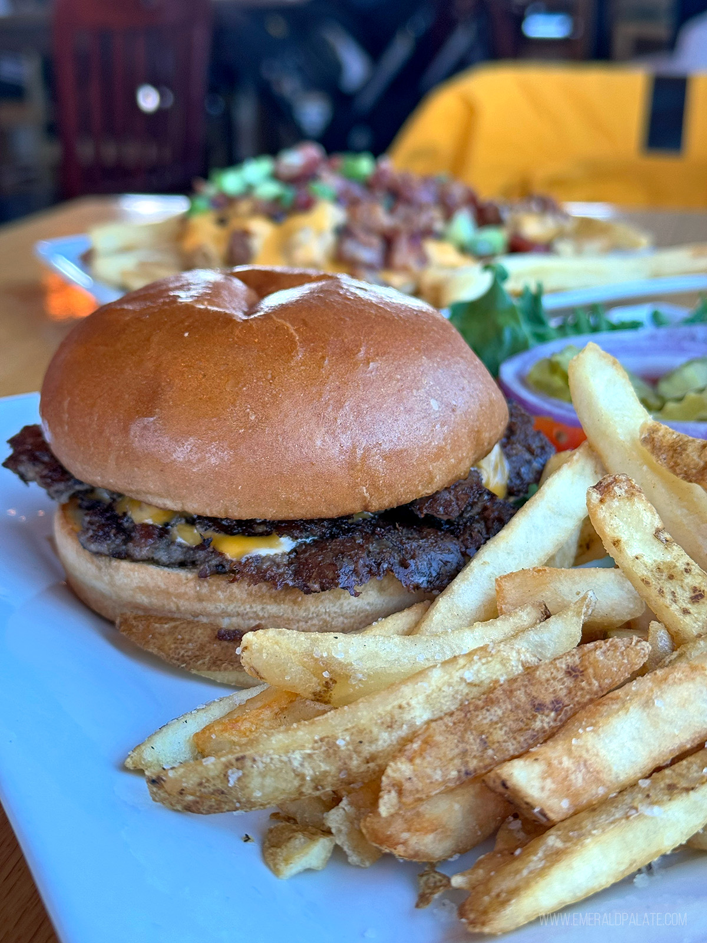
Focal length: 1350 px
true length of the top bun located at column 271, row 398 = 11.2cm
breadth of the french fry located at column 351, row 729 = 1.4cm
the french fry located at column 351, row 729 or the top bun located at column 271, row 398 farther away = the top bun
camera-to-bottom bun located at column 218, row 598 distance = 33.1cm
